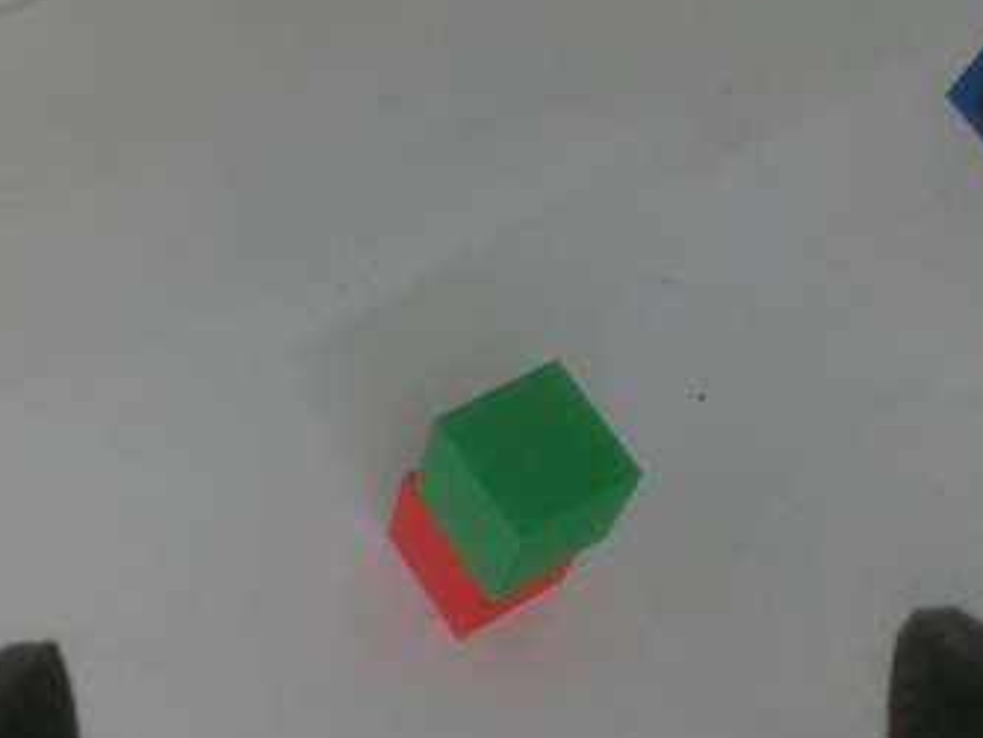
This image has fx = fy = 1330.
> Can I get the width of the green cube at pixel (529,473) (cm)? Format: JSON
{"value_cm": 6.6}
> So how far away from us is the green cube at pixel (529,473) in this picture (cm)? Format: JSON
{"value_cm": 42.8}
